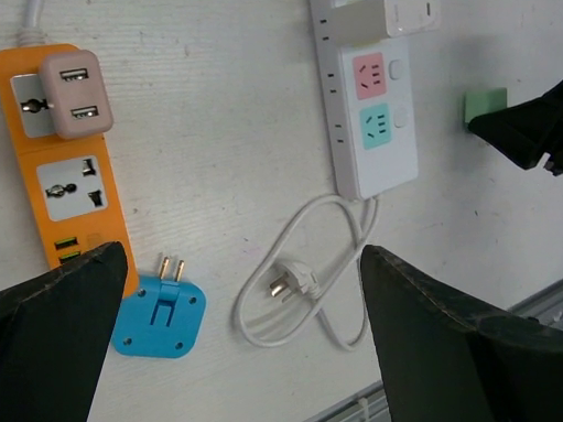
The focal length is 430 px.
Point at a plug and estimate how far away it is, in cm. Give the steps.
Position in the image: (71, 75)
Edges: (64, 52), (86, 135)
Apparent span = √((86 − 64)² + (135 − 52)²) = 86 px
True span ≈ 4.0 cm
Distance from the camera = focal length × true span ÷ apparent span = 430 × 4.0 ÷ 86 = 20.0 cm
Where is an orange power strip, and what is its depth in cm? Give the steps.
Position in the image: (68, 174)
Edges: (26, 184), (109, 160)
Apparent span = √((109 − 26)² + (184 − 160)²) = 86 px
True span ≈ 4.8 cm
Distance from the camera = focal length × true span ÷ apparent span = 430 × 4.8 ÷ 86 = 24.0 cm
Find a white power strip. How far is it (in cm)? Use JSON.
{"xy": [367, 92], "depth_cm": 35.7}
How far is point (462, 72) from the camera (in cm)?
45.8
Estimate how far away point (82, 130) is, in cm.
21.0
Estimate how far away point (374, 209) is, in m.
0.418
